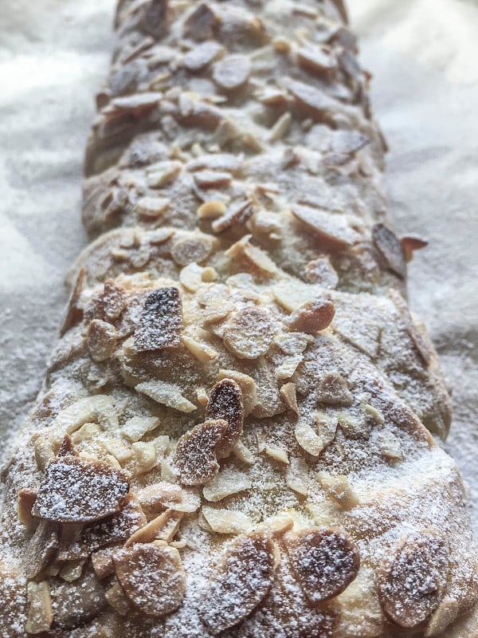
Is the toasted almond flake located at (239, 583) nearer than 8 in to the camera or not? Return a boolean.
true

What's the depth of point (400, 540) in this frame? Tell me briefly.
Looks like 6.3 in.

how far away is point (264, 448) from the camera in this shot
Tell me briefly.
Looks like 6.8 in.

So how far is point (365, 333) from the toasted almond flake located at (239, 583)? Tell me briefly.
Roughly 2.5 in in a straight line.

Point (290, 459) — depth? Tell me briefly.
Depth: 6.7 in.

